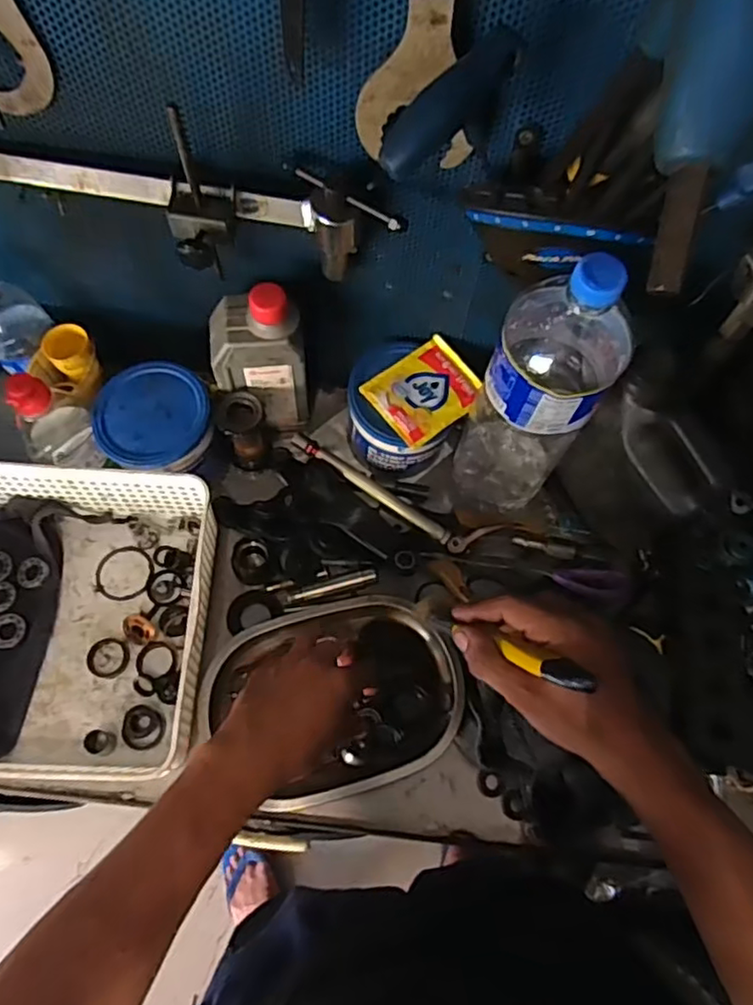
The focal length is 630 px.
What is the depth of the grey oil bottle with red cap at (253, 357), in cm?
58.3
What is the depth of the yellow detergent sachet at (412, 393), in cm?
58.4
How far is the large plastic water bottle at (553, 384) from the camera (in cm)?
51.3
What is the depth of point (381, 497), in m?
0.610
